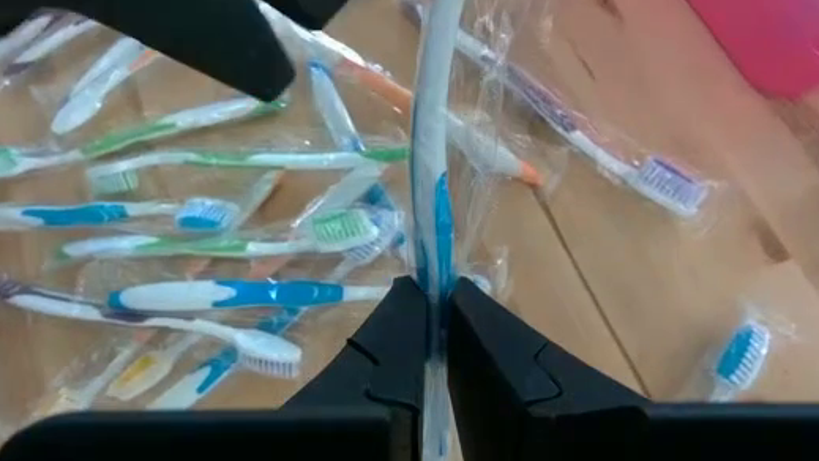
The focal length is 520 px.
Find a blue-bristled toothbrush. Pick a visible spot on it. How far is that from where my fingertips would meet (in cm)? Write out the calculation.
Where the fingertips would meet: at (445, 305), depth ≈ 10.9 cm
Blue-bristled toothbrush: at (739, 365), depth ≈ 20.6 cm
Forward = object depth - fingertip depth = 20.6 - 10.9 = 9.7 cm
Right of the fingertips ≈ 12.8 cm
Down from the fingertips ≈ 4.1 cm
Straight-line distance = √(forward² + right² + down²) = √(9.7² + 12.8² + 4.1²) = 16.6 cm
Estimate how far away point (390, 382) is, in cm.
6.4
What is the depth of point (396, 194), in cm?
25.6
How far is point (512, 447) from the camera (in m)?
0.066
